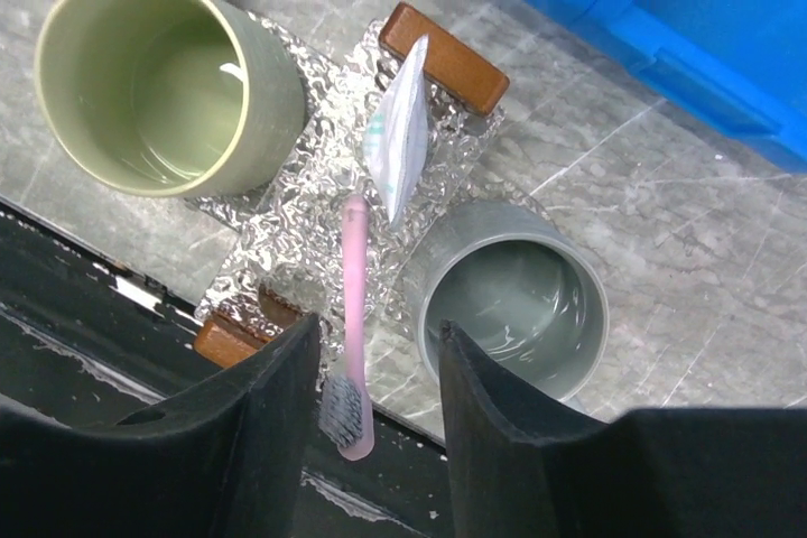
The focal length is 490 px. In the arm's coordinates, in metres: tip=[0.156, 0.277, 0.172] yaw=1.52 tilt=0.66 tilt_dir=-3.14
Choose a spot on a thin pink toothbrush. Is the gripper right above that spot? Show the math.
Thin pink toothbrush: at (353, 279)
Where the gripper would land: (393, 263)
Gap right in the image ≈ -0.014 m
Gap up in the image ≈ 0.001 m
Image right, in the arm's axes = (cos(yaw), sin(yaw)) = (cos(1.52), sin(1.52)) = (0.051, 0.999)
Image up, in the arm's axes = (-sin(yaw), cos(yaw)) = (-0.999, 0.051)
Move = gap right × image right + gap up × image up = -0.014 × (0.051, 0.999) + 0.001 × (-0.999, 0.051) = (-0.002, -0.014) m
Goal = tip + move = (0.156, 0.277) + (-0.002, -0.014) = (0.154, 0.263) m
Length of the move = √((-0.002)² + (-0.014)²) = 0.014 m
Lined up (within 0.02 m)? 0.014 < 0.02, so yes
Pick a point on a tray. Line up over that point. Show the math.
Tray: at (287, 229)
Where the gripper would land: (393, 263)
Gap right in the image ≈ -0.051 m
Gap up in the image ≈ 0.017 m
Image right, in the arm's axes = (cos(yaw), sin(yaw)) = (cos(1.52), sin(1.52)) = (0.051, 0.999)
Image up, in the arm's axes = (-sin(yaw), cos(yaw)) = (-0.999, 0.051)
Move = gap right × image right + gap up × image up = -0.051 × (0.051, 0.999) + 0.017 × (-0.999, 0.051) = (-0.020, -0.050) m
Goal = tip + move = (0.156, 0.277) + (-0.020, -0.050) = (0.136, 0.227) m
Length of the move = √((-0.020)² + (-0.050)²) = 0.054 m
Already lined up (within 0.02 m)? 0.054 ≥ 0.02, so no
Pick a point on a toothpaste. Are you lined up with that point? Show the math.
Toothpaste: at (399, 128)
Where the gripper would land: (393, 263)
Gap right in the image ≈ 0.007 m
Gap up in the image ≈ 0.058 m
Image right, in the arm's axes = (cos(yaw), sin(yaw)) = (cos(1.52), sin(1.52)) = (0.051, 0.999)
Image up, in the arm's axes = (-sin(yaw), cos(yaw)) = (-0.999, 0.051)
Move = gap right × image right + gap up × image up = 0.007 × (0.051, 0.999) + 0.058 × (-0.999, 0.051) = (-0.058, 0.010) m
Goal = tip + move = (0.156, 0.277) + (-0.058, 0.010) = (0.098, 0.287) m
Length of the move = √((-0.058)² + 0.010²) = 0.059 m
Lined up (within 0.02 m)? 0.059 ≥ 0.02, so no
